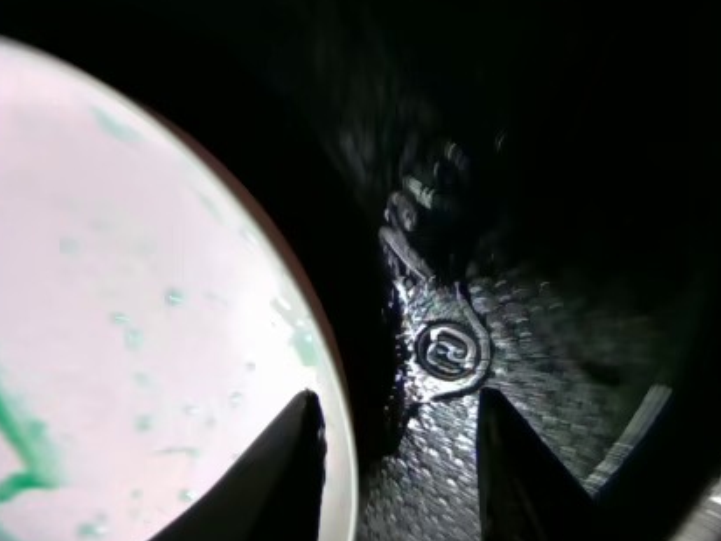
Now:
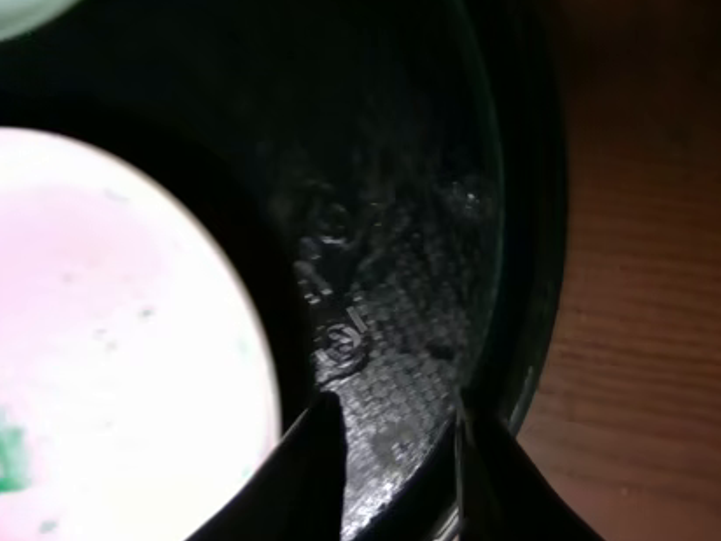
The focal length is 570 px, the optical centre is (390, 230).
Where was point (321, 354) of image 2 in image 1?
[417, 363]
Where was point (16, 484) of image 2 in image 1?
[45, 481]
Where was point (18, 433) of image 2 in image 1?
[39, 426]
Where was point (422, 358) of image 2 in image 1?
[571, 379]
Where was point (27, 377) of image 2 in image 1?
[39, 363]
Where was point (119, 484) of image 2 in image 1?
[161, 495]
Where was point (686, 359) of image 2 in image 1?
out of view
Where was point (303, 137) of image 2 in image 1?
[392, 34]
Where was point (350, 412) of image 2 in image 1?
[459, 442]
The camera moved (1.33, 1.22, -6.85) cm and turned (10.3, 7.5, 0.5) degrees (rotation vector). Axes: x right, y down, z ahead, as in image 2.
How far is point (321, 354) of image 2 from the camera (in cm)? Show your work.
Same point in image 1: (417, 363)
Lens distortion: small
Corrected for the turn = (417, 363) rotated by (-10.3, -7.5, -0.5) degrees = (343, 478)
Disparity in y = 478 − 354 = 124 px
Pixels from centre = 478 − 230 = 248 px
Depth = (focal length × move down − pixels from centre × move ahead) / disparity = (570 × 1.22 − 248 × (-6.85)) / 124 = (695.4 − (-1698.8)) / 124 = 2394.2 / 124 = 19.3 cm
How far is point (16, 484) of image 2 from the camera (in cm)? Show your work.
Same point in image 1: (45, 481)
Lens distortion: small
Corrected for the turn = (45, 481) rotated by (-10.3, -7.5, -0.5) degrees = (-112, 655)
Disparity in y = 655 − 484 = 171 px
Pixels from centre = 655 − 230 = 425 px
Depth = (focal length × move down − pixels from centre × move ahead) / disparity = (570 × 1.22 − 425 × (-6.85)) / 171 = (695.4 − (-2911.25)) / 171 = 3606.65 / 171 = 21.1 cm
